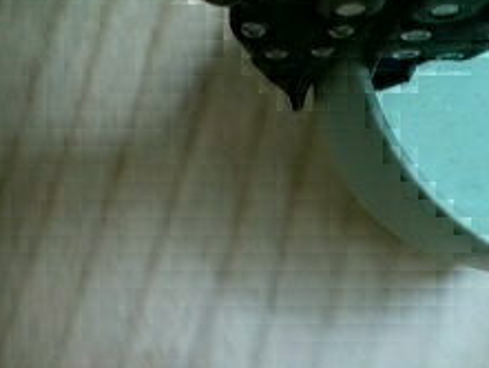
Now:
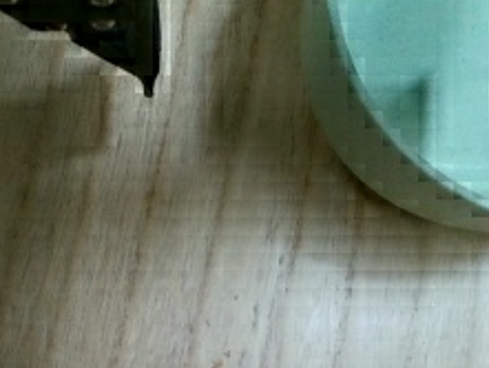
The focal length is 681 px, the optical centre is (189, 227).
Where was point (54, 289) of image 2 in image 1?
[16, 276]
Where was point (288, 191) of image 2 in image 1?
[229, 212]
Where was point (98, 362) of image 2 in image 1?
[47, 343]
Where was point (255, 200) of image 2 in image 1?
[199, 217]
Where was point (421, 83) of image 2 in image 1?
moved
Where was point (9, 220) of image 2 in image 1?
out of view
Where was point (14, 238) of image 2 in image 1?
out of view
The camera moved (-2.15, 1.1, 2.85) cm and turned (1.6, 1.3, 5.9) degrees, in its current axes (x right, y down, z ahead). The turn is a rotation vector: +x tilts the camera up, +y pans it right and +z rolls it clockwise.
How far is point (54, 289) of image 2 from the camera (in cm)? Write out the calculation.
Same point in image 1: (16, 276)
Lens distortion: small
With the camera's turn undone = (16, 276) rotated by (-1.6, -1.3, -5.9) degrees = (6, 314)
Parallax in x = 6 - 54 = -48 px
Pixels from centre = 6 - 189 = -183 px
Depth = (focal length * move right - pixels from centre * move ahead) / parallax = (681 * (-2.15) - (-183) * 2.85) / (-48) = (-1464.15 - (-521.55)) / (-48) = -942.6 / (-48) = 19.6 cm
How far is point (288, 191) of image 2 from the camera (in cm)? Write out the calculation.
Same point in image 1: (229, 212)
Lens distortion: small
With the camera's turn undone = (229, 212) rotated by (-1.6, -1.3, -5.9) degrees = (213, 228)
Parallax in x = 213 - 288 = -75 px
Pixels from centre = 213 - 189 = 24 px
Depth = (focal length * move right - pixels from centre * move ahead) / parallax = (681 * (-2.15) - 24 * 2.85) / (-75) = (-1464.15 - 68.4) / (-75) = -1532.55 / (-75) = 20.4 cm
